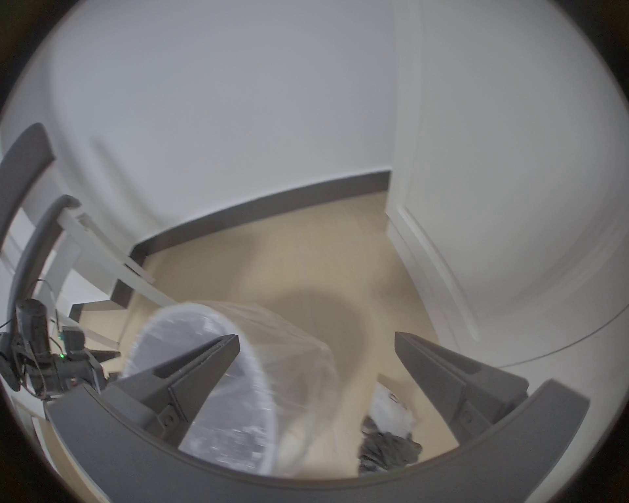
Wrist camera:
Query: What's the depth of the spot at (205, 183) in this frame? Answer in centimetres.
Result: 47.8 cm
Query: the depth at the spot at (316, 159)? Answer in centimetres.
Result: 49.3 cm
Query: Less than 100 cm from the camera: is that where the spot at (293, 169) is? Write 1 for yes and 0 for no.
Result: 1
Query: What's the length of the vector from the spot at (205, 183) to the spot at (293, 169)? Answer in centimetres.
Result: 29.6 cm
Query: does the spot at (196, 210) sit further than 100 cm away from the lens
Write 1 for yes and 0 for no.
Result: 0
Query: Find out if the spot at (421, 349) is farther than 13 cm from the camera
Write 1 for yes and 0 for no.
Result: 0
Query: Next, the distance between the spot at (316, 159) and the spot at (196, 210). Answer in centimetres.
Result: 46.7 cm
